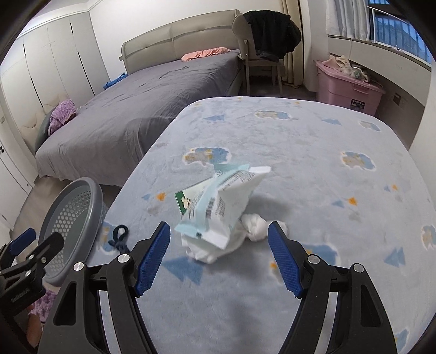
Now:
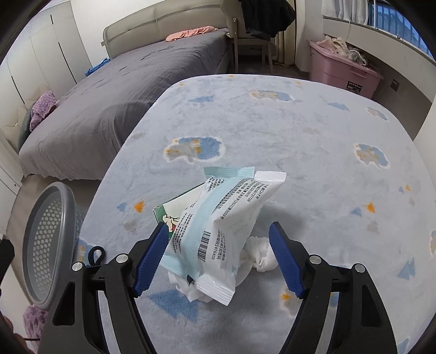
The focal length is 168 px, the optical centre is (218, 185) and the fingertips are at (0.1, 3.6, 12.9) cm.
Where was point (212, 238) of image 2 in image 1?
[215, 203]
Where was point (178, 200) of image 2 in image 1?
[193, 188]
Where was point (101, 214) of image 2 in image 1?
[127, 203]
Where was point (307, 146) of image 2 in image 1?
[297, 154]
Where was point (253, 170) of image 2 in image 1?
[248, 166]
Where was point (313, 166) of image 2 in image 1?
[301, 169]
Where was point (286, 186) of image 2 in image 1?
[276, 183]
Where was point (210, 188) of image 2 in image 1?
[216, 177]
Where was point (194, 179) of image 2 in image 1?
[206, 177]
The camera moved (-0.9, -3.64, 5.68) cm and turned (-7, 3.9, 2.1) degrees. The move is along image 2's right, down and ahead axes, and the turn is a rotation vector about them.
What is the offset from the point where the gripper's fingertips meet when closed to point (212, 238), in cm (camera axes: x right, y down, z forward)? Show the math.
In image 1: (215, 203)
Lens distortion: small
With the camera's turn undone = (215, 203) rotated by (7, -3.9, -2.1) degrees = (204, 183)
Shift in y = 183 - 238 = -55 px
Pixels from centre = 183 - 185 = -2 px
Depth = (focal length * move down - pixels from centre * move ahead) / shift = (168 * (-3.64) - (-2) * 5.68) / (-55) = (-611.52 - (-11.36)) / (-55) = -600.16 / (-55) = 10.9 cm
Right of the camera = (x - centre x) * depth / focal length = (212 - 218) * 10.9 / 168 = -0.4 cm
Down from the camera = (y - centre y) * depth / focal length = (238 - 185) * 10.9 / 168 = 3.4 cm
Offset = (right, down, depth) - fingertips = (-0.4, 3.4, 10.9) - (0.1, 3.6, 12.9) = (-0.5, -0.2, -2.0) cm
Would the fingertips close on that exact spot? yes
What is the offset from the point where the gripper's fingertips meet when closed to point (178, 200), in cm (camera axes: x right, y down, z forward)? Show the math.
In image 1: (193, 188)
Lens distortion: small
With the camera's turn undone = (193, 188) rotated by (7, -3.9, -2.1) degrees = (181, 168)
Shift in y = 168 - 200 = -32 px
Pixels from centre = 168 - 185 = -17 px
Depth = (focal length * move down - pixels from centre * move ahead) / shift = (168 * (-3.64) - (-17) * 5.68) / (-32) = (-611.52 - (-96.56)) / (-32) = -514.96 / (-32) = 16.1 cm
Right of the camera = (x - centre x) * depth / focal length = (178 - 218) * 16.1 / 168 = -3.8 cm
Down from the camera = (y - centre y) * depth / focal length = (200 - 185) * 16.1 / 168 = 1.4 cm
Offset = (right, down, depth) - fingertips = (-3.8, 1.4, 16.1) - (0.1, 3.6, 12.9) = (-3.9, -2.2, 3.2) cm
Would the fingertips close on that exact spot? no
